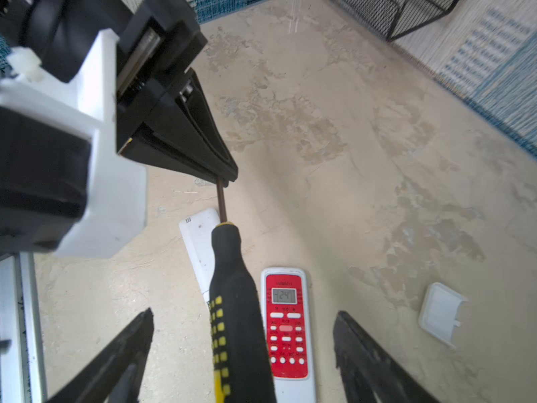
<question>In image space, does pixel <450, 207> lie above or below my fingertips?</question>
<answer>above</answer>
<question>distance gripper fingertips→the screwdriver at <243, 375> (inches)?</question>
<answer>0.7 inches</answer>
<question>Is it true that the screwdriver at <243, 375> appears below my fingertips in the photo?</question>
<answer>yes</answer>
